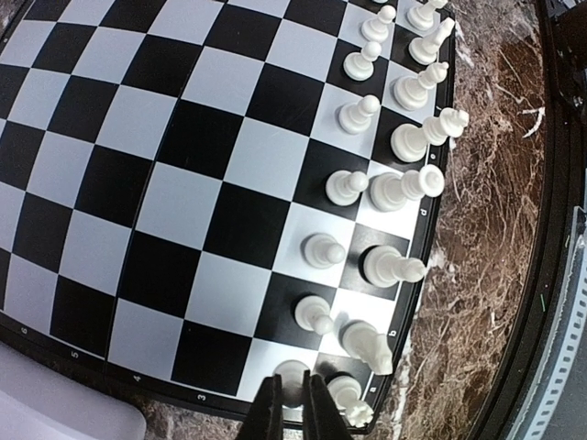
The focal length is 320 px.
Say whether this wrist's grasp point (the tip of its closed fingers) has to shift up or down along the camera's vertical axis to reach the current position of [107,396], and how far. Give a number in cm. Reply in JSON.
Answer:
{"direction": "down", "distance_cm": 3.5}

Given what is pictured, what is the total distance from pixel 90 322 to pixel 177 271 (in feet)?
0.165

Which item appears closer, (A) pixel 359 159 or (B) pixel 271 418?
(B) pixel 271 418

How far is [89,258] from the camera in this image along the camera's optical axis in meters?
0.122

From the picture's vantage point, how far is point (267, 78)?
0.461 ft

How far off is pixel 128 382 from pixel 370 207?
0.142m

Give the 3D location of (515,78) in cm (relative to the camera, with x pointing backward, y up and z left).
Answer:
(-19.6, 12.0, -19.2)

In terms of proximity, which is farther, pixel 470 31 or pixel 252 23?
pixel 470 31

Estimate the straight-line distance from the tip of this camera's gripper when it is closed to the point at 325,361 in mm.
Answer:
50

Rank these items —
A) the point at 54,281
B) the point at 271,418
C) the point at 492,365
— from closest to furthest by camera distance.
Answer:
1. the point at 271,418
2. the point at 54,281
3. the point at 492,365

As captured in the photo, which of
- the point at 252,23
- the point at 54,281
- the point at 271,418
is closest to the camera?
the point at 271,418

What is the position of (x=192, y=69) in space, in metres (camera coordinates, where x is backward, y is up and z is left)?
(-0.134, 0.073, 0.045)

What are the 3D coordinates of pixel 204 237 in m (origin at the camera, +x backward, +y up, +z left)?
(-0.132, -0.007, 0.034)

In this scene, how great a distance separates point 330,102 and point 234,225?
0.075 m

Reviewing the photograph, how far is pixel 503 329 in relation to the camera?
0.585ft

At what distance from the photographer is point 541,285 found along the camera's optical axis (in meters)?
0.188

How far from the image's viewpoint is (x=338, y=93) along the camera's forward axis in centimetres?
14.6

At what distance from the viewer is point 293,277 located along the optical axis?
0.138 metres

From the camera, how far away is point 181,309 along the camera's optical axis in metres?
0.128

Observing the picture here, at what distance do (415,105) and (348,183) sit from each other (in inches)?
2.64

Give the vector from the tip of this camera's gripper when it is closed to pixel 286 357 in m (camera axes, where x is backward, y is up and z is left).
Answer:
(-0.043, -0.008, 0.002)

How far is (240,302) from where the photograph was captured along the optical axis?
133 mm

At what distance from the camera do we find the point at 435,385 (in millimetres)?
166

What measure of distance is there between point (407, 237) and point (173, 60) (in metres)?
0.145

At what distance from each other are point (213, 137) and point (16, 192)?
106 mm

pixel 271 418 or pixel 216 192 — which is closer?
pixel 271 418

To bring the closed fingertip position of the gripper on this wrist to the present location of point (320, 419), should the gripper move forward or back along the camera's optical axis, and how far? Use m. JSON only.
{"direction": "back", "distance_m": 0.027}
